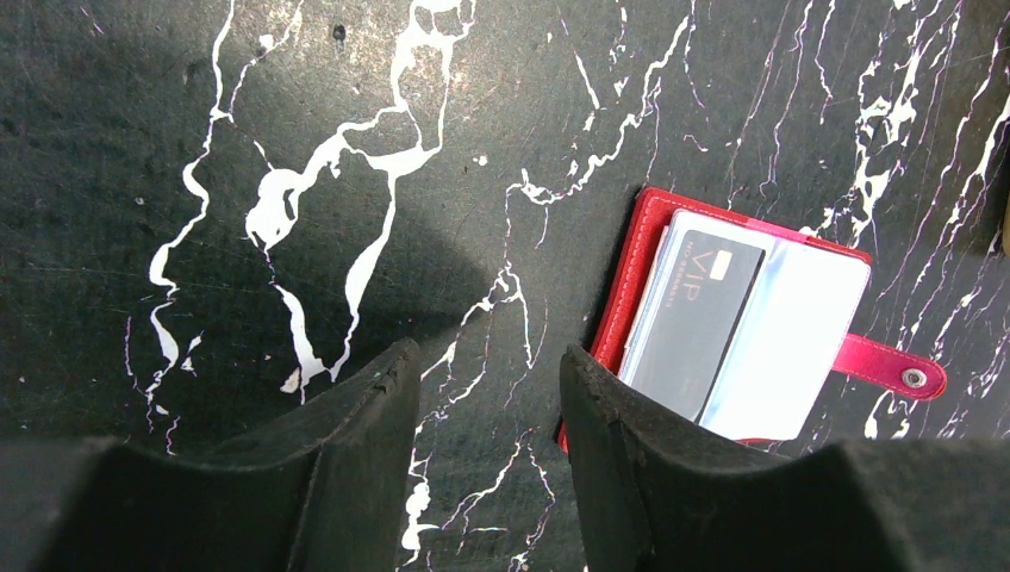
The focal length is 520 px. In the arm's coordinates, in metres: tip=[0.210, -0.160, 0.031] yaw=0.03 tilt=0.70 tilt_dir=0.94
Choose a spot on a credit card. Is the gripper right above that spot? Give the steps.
Credit card: at (694, 316)
Going straight down, the gripper lands at: (462, 329)
Error right in the image ≈ 0.091 m
Error up in the image ≈ -0.009 m, after correcting for the viewing angle (in raw pixels, the point is above the landing spot)
Image right, in the arm's axes = (cos(yaw), sin(yaw)) = (cos(0.03), sin(0.03)) = (1.000, 0.030)
Image up, in the arm's axes = (-sin(yaw), cos(yaw)) = (-0.030, 1.000)
Move = error right × image right + error up × image up = 0.091 × (1.000, 0.030) + (-0.009) × (-0.030, 1.000) = (0.091, -0.006) m
Goal = tip + move = (0.210, -0.160) + (0.091, -0.006) = (0.301, -0.166) m
Distance to move = √(0.091² + (-0.006)²) = 0.091 m
Lined up (within 0.02 m)? 0.091 ≥ 0.02, so no
